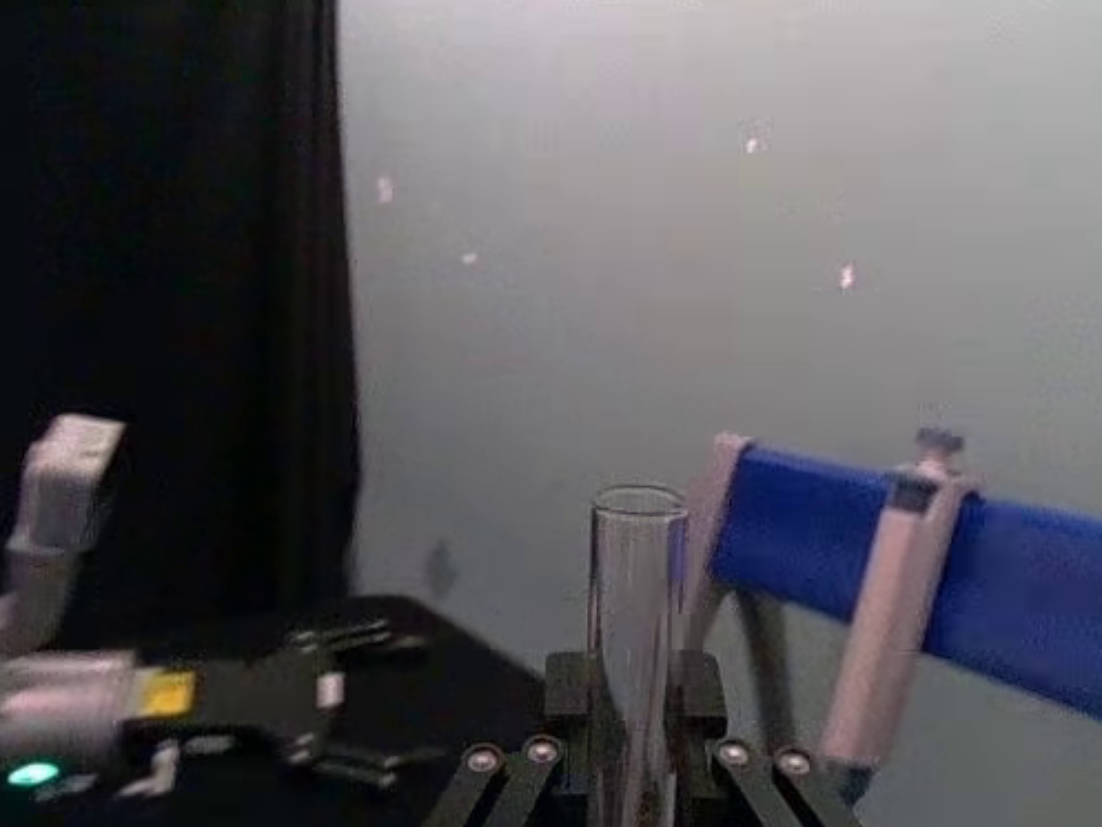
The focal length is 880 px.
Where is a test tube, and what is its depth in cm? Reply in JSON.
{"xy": [637, 522], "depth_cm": 13.7}
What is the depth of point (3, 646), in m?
0.371
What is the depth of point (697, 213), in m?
0.609
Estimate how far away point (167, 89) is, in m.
0.937
